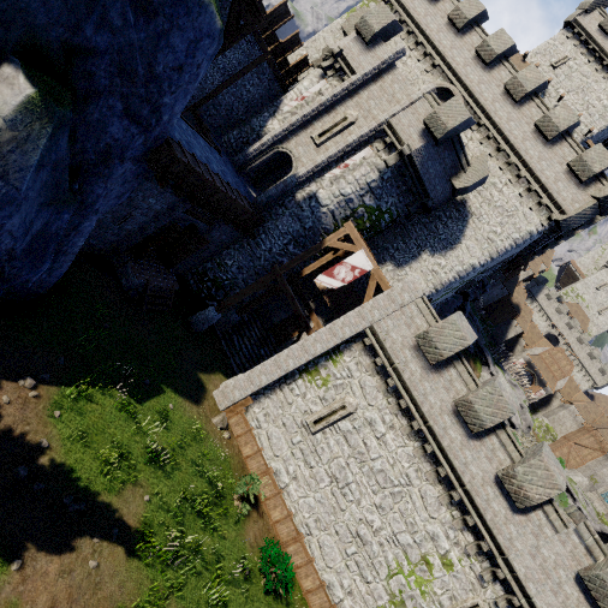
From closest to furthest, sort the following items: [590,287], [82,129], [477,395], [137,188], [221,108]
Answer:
1. [82,129]
2. [137,188]
3. [477,395]
4. [221,108]
5. [590,287]

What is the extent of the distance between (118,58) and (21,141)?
3307 millimetres

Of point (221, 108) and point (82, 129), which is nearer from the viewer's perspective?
point (82, 129)

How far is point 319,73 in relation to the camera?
2135 cm

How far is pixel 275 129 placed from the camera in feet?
69.4

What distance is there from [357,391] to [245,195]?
11.5 meters

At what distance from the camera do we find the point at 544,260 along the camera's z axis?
59.3 meters

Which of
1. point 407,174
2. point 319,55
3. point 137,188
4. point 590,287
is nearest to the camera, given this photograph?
point 137,188

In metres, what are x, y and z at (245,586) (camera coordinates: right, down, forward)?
(-2.07, 10.08, 14.62)

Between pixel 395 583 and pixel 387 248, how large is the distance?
16.5 meters

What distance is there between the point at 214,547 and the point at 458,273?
1799 centimetres

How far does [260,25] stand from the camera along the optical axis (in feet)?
45.2

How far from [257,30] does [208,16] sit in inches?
366

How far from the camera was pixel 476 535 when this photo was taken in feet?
52.1

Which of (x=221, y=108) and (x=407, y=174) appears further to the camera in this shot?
(x=221, y=108)

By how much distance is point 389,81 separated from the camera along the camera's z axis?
20005mm

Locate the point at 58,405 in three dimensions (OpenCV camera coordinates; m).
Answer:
(-6.95, 2.82, 11.31)

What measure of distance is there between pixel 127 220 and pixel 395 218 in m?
14.4

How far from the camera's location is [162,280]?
18.3m

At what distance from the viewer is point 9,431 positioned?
390 inches

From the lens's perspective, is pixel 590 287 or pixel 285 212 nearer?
pixel 285 212

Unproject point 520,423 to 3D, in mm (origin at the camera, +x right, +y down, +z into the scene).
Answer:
(27513, 14908, 49110)

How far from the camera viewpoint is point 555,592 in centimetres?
1458
